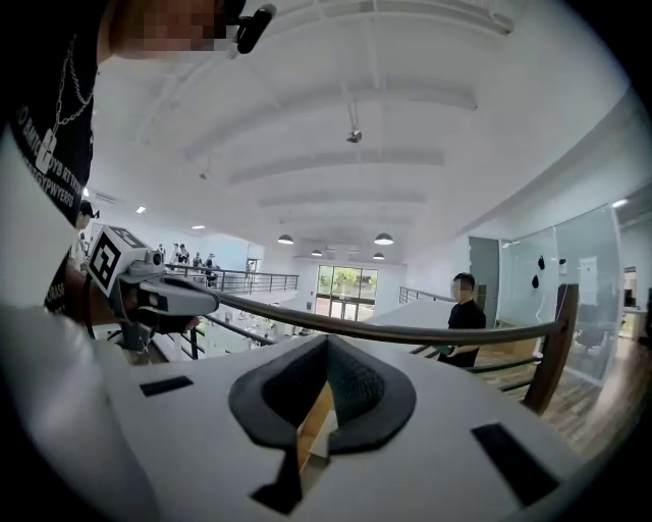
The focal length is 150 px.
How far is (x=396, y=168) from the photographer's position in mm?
3160

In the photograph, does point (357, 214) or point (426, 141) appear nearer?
point (426, 141)

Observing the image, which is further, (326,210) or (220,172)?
(326,210)

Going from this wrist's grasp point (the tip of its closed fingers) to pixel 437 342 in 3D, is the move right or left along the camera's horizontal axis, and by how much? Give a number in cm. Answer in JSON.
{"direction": "right", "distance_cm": 55.3}

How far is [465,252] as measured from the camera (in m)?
2.740

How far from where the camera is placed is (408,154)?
2.727 metres

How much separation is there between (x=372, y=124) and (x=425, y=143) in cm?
115.1

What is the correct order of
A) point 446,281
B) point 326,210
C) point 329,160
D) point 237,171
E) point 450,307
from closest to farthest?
1. point 450,307
2. point 446,281
3. point 329,160
4. point 237,171
5. point 326,210

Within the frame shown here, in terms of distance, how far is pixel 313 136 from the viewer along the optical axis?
259.1cm

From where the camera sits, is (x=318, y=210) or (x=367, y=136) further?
(x=318, y=210)

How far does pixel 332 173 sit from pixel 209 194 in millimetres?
4203

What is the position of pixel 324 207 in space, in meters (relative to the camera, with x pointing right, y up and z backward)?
(-0.099, 1.877, -5.289)

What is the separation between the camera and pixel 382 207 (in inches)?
191.43

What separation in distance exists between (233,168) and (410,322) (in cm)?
532.9

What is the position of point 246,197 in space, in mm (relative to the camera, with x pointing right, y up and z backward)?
(-3008, 2335, -5075)

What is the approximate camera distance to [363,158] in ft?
10.231

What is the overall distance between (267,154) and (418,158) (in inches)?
135.31

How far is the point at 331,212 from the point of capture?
5.626 m

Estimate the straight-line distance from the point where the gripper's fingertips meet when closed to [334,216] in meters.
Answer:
6.041

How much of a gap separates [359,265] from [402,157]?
4835mm

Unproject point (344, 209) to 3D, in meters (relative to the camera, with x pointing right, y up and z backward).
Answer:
(0.627, 1.810, -5.300)

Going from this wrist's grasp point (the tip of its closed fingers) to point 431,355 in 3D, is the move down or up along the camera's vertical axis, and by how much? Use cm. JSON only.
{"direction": "down", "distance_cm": 135.1}

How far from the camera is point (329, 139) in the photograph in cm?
264.9

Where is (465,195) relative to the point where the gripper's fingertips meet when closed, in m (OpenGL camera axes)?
(2.319, 1.145, -1.841)

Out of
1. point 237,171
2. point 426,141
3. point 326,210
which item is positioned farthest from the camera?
point 326,210

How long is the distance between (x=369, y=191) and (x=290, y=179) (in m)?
2.315

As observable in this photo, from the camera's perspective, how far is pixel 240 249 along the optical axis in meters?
5.497
